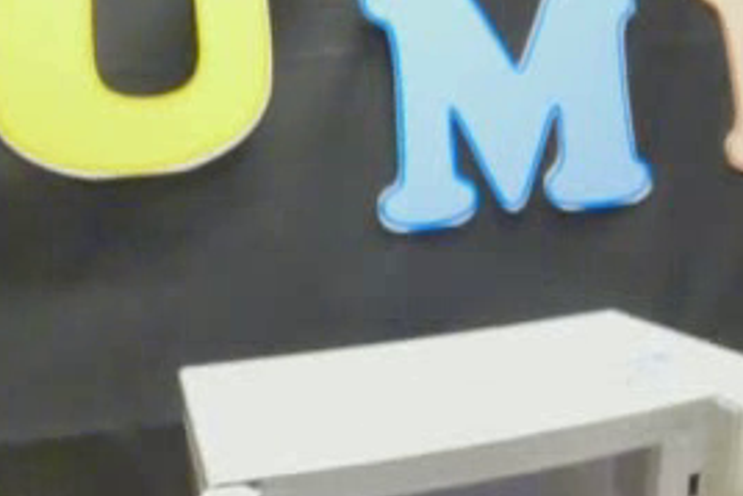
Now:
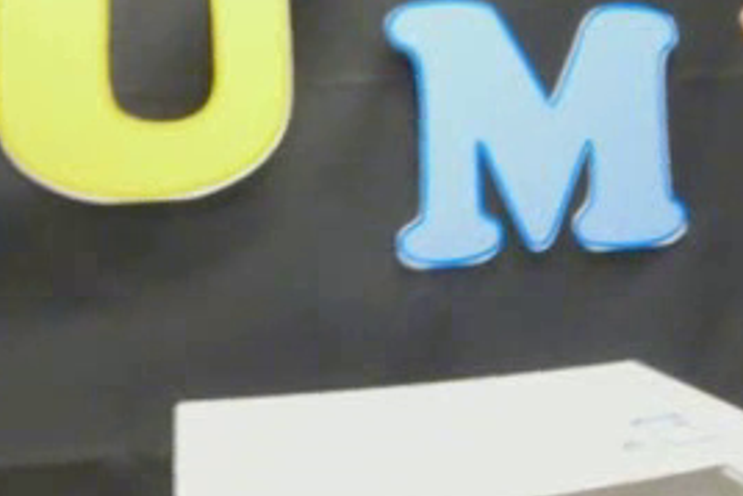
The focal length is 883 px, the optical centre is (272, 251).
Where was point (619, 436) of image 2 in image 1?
[615, 373]
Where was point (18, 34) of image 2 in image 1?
[4, 17]
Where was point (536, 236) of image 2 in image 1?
[510, 198]
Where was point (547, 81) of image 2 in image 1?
[514, 49]
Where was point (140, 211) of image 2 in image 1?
[128, 187]
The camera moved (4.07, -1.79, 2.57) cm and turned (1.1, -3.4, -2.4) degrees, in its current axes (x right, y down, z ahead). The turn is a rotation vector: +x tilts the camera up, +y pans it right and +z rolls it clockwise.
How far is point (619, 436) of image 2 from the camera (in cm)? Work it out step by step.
Match in image 1: (615, 373)
Lens distortion: too large to triangulate
Depth ≈ 58.0 cm
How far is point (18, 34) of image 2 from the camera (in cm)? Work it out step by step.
Match in image 1: (4, 17)
Lens distortion: too large to triangulate
Depth ≈ 83.1 cm
